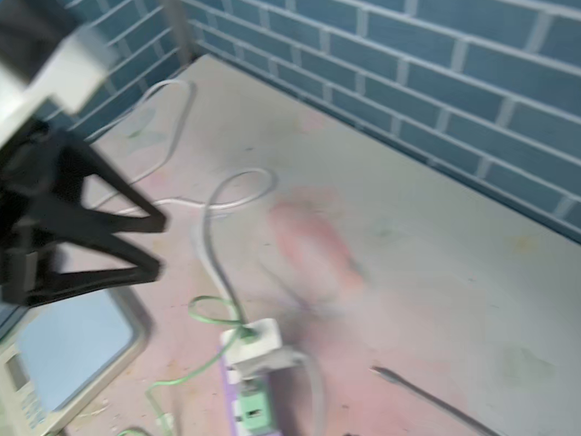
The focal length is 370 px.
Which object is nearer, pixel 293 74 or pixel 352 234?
pixel 352 234

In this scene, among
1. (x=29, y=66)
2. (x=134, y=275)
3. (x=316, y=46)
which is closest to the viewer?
(x=29, y=66)

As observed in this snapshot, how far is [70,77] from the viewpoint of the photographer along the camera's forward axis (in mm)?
162

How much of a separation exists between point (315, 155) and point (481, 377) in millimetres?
346

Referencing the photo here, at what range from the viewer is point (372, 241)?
1.630 feet

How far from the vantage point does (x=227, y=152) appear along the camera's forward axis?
615mm

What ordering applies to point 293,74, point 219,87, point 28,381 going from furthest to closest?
point 219,87 > point 293,74 > point 28,381

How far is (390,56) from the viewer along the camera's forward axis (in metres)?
0.487

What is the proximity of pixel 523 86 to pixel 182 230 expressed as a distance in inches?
16.99

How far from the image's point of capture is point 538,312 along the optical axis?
429mm

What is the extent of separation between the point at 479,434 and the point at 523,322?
126 millimetres

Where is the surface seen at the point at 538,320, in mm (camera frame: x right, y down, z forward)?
(260, 104, 424)

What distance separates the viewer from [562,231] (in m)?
0.479

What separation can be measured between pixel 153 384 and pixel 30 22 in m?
0.373

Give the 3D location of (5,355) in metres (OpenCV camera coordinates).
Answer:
(-0.373, 0.167, 0.429)

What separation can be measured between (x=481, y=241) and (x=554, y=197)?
84mm

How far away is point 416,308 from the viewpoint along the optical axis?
1.448 feet

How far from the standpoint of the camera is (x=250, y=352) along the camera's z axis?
34.0cm

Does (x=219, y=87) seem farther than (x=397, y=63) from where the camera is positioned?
Yes

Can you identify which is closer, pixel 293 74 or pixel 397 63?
pixel 397 63

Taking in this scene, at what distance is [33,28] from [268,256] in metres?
0.374

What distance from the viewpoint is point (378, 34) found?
18.87 inches

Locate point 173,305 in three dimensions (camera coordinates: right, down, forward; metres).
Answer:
(-0.156, 0.109, 0.469)
